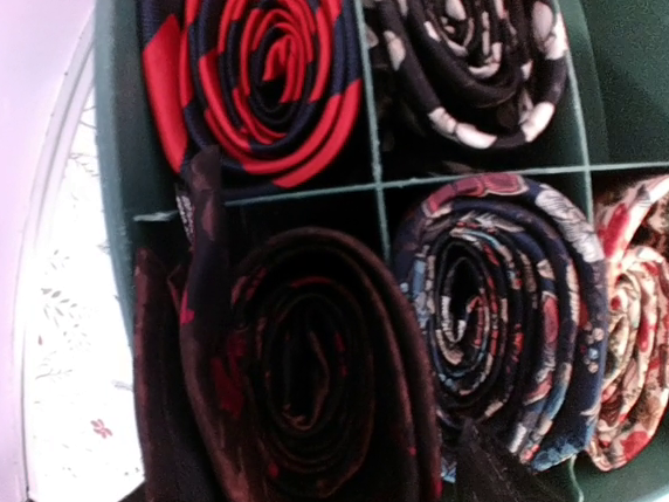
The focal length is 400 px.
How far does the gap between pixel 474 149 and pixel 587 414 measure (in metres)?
0.081

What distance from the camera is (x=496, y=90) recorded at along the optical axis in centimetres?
9.8

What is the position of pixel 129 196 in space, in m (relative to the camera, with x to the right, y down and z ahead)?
(-0.048, -0.013, 0.085)

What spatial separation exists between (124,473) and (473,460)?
8.23 inches

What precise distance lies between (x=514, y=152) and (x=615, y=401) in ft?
0.354

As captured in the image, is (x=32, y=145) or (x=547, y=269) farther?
(x=32, y=145)

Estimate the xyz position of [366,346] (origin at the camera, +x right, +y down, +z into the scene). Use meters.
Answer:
(0.009, 0.026, 0.105)

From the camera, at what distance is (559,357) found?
102mm

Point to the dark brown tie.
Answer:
[309, 412]

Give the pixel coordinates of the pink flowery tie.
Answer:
[654, 318]

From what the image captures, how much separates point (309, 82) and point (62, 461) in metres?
0.264

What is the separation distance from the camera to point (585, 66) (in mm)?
147

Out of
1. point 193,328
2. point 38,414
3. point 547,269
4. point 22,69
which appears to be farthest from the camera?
point 38,414

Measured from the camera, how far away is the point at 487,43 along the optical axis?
111 millimetres

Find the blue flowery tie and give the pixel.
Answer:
[502,318]

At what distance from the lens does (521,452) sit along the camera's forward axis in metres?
0.108

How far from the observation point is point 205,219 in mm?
83

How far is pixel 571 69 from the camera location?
0.089 meters

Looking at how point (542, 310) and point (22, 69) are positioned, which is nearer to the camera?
point (542, 310)

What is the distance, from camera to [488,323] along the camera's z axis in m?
0.130
